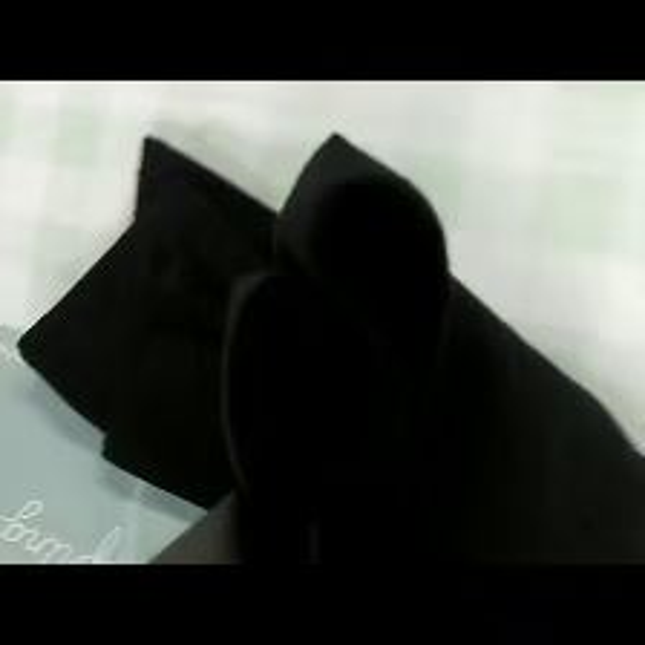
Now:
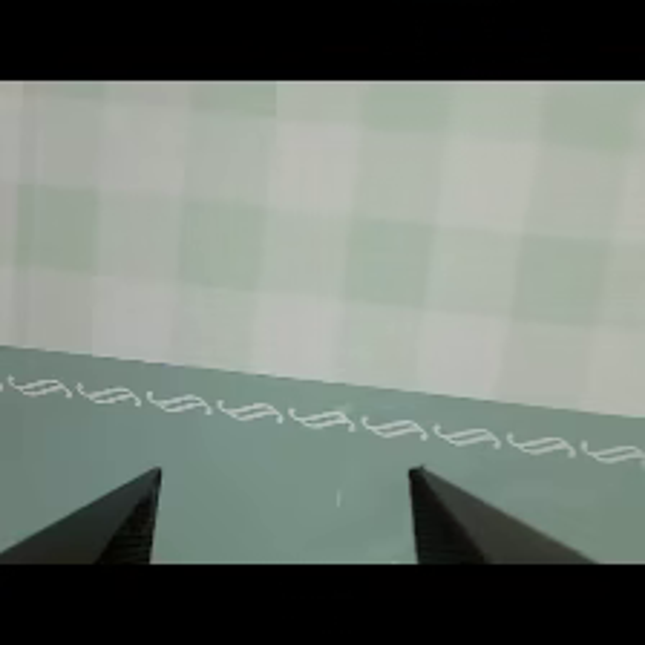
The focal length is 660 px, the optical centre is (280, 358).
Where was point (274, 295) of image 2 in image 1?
out of view
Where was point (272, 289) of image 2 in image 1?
out of view
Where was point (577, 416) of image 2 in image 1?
out of view
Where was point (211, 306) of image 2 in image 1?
out of view
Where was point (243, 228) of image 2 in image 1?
out of view
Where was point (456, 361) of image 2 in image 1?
out of view
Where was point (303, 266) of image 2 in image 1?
out of view
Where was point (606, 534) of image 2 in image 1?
out of view
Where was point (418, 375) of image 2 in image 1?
out of view
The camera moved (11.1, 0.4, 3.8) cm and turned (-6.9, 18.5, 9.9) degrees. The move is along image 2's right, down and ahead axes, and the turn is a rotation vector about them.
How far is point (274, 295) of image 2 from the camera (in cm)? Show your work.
Match in image 1: out of view, so can't triangulate
Estimated depth ≈ 32.4 cm
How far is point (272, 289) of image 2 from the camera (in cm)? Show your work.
Match in image 1: out of view, so can't triangulate
Estimated depth ≈ 32.3 cm
